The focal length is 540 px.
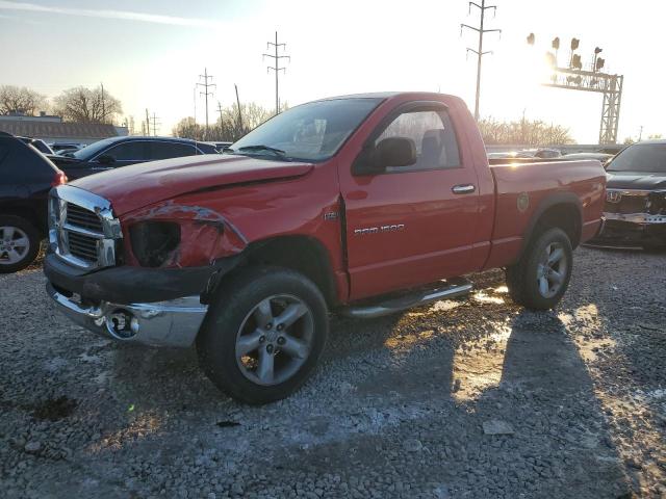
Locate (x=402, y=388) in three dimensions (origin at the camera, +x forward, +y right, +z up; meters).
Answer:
(3.66, 0.47, -0.95)

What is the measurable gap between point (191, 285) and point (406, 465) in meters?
1.48

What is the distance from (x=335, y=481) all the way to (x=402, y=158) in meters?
2.02

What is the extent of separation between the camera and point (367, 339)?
15.1 ft

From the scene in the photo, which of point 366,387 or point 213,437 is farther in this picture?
point 366,387

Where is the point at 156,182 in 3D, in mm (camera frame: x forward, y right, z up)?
(3090, -1015, 386)

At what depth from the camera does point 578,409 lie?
3383 millimetres

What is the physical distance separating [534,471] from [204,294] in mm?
1979

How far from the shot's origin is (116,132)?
74.0 meters

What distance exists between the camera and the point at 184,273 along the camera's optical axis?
2914 millimetres

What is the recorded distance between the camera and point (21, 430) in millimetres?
3031

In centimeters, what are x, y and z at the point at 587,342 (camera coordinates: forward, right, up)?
(455, 216, -79)

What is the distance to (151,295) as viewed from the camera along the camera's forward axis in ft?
9.41

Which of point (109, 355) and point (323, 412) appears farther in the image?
point (109, 355)

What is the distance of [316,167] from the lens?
348cm

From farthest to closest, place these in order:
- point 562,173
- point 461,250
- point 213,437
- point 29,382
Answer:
point 562,173
point 461,250
point 29,382
point 213,437

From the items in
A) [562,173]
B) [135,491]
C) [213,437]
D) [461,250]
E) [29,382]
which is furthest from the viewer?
[562,173]

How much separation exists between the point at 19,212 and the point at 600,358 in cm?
687

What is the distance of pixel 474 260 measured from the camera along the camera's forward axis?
4.51 meters

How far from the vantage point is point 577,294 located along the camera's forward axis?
19.8 feet

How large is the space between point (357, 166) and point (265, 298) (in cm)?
111

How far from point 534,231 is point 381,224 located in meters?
2.15

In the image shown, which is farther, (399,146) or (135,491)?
(399,146)
